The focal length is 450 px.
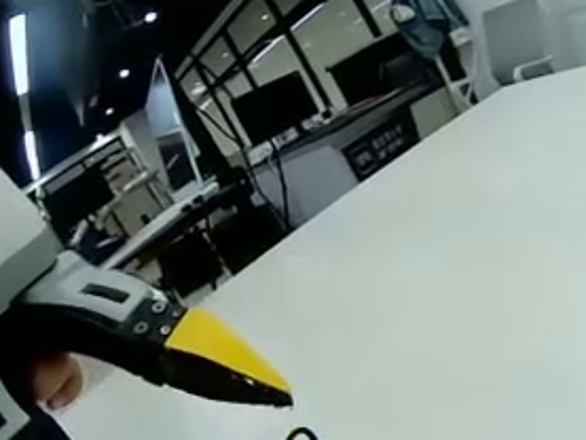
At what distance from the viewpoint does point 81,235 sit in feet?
10.689

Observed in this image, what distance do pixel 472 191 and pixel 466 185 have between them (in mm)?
26

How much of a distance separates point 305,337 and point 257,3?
13.980 ft

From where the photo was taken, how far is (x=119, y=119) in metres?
4.697

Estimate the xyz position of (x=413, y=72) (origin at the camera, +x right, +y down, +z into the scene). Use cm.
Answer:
(65.3, -83.1, 233.5)

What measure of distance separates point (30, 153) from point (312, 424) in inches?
193.04

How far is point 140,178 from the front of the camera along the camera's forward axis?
393.6 cm

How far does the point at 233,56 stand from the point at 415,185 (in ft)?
14.450

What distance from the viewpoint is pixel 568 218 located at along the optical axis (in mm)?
291

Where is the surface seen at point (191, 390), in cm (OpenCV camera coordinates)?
(-3.7, 6.0, 14.9)

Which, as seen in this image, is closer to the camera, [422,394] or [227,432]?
[422,394]

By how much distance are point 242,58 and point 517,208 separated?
4.538m

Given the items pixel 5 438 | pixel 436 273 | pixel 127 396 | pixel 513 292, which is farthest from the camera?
pixel 127 396

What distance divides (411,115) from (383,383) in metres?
2.125

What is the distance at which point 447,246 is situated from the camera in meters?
0.361

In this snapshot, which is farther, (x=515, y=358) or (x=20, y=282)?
(x=515, y=358)

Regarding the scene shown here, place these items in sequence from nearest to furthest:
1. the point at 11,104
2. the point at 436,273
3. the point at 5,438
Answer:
the point at 5,438 → the point at 436,273 → the point at 11,104

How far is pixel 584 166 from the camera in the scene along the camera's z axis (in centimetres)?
35.8

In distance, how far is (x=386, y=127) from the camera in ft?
7.038

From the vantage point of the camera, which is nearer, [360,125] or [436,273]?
[436,273]

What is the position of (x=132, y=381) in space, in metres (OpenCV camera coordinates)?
(-0.180, 0.174, 0.450)

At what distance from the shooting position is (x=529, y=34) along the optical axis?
1.817 meters

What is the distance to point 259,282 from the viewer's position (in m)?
0.537
